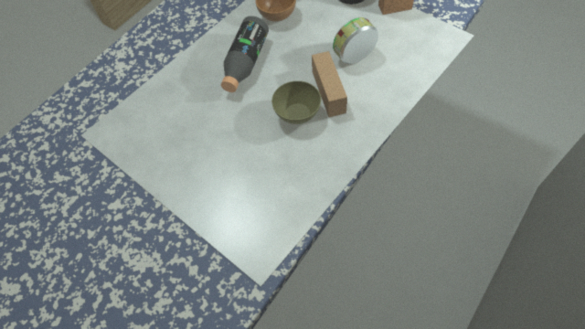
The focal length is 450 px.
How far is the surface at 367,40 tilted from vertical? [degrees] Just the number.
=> 0
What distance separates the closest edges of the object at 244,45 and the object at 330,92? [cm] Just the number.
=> 10.6
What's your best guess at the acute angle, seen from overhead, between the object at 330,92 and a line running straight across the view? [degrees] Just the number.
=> 76
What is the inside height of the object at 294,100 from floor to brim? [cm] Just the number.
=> 3.9
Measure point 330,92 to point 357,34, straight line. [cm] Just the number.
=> 12.3
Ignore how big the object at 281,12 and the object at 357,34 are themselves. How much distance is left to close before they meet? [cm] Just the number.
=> 13.1
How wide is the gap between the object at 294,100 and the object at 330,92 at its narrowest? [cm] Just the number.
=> 0.8
